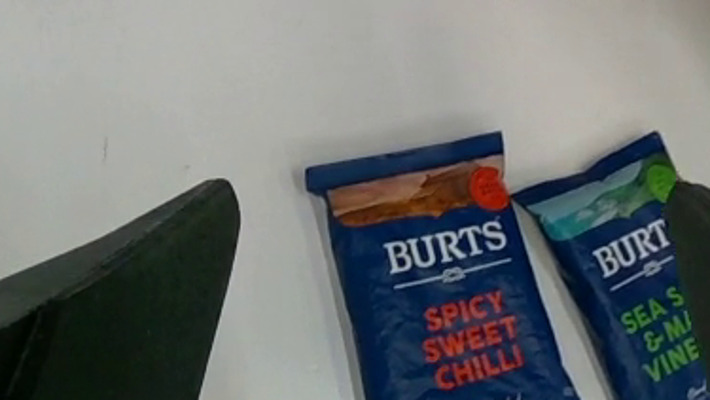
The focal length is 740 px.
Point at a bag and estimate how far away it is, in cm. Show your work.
Pixel: (466, 381)
Opposite edges: (354, 337), (539, 294)
Size in pixels = sqrt((539 - 354)^2 + (337 - 294)^2) = 190 px
Real size: about 11.6 cm
Depth = focal length * real size / size in pixels = 740 * 11.6 / 190 = 45.2 cm
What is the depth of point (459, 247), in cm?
45.2
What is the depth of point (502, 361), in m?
0.433
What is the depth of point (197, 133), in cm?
45.4
